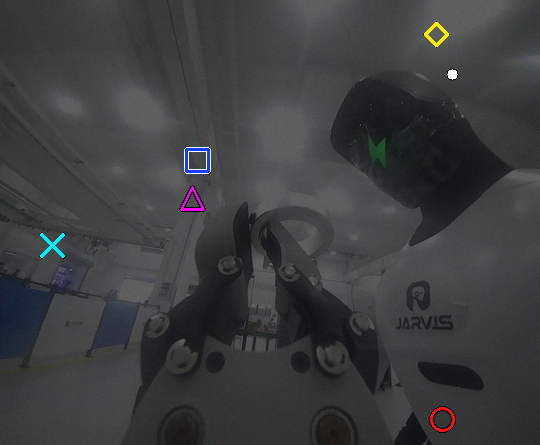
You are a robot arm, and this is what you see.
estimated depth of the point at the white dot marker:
3.25 meters.
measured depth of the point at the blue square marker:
6.24 meters.
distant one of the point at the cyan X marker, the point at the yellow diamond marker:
The point at the cyan X marker.
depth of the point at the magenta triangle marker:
7.07 meters.
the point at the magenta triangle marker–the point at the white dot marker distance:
7.22 meters.
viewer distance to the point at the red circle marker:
0.18 meters.
